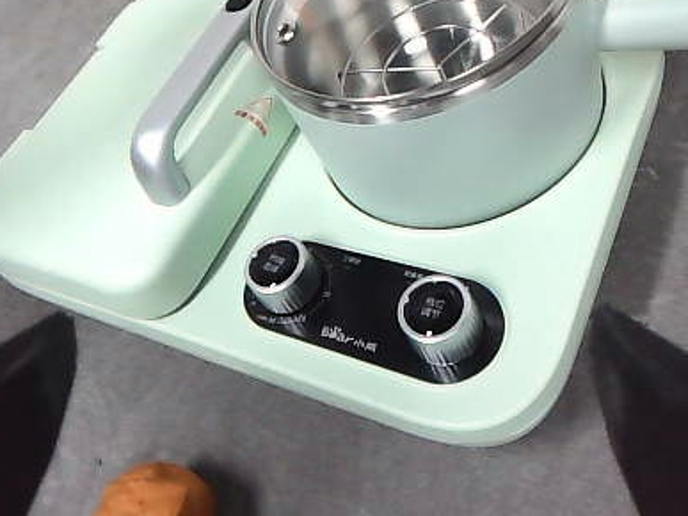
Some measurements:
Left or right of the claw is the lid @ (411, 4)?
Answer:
Right.
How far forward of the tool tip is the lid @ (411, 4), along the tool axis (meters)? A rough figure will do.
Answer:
0.26 meters.
